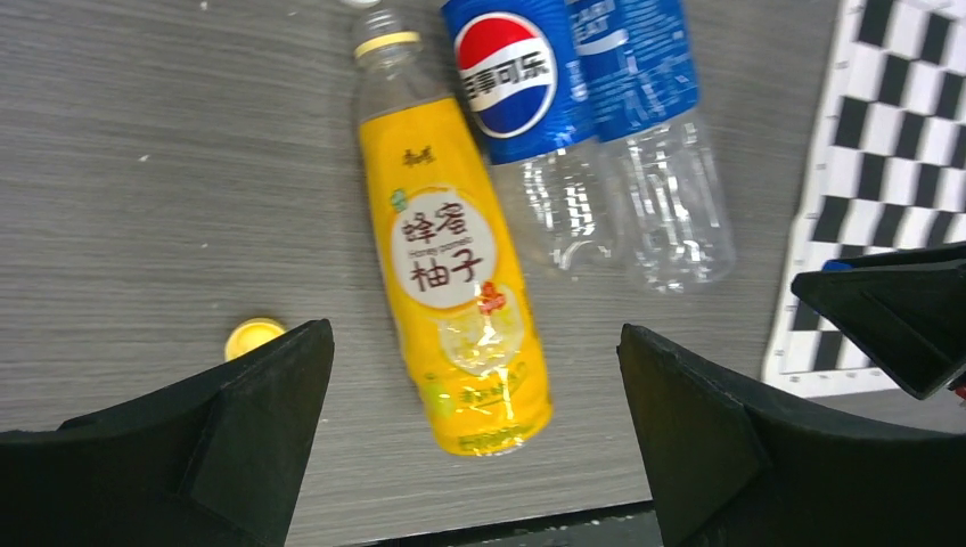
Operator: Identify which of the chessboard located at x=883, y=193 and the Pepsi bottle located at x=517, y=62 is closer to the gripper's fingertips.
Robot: the Pepsi bottle
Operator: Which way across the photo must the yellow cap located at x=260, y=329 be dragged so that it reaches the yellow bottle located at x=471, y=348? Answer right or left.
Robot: right
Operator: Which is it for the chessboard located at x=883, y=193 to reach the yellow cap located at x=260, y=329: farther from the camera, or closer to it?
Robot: closer
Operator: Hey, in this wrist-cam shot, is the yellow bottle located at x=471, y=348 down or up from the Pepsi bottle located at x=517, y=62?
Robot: down
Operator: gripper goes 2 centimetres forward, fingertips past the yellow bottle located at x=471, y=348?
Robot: no
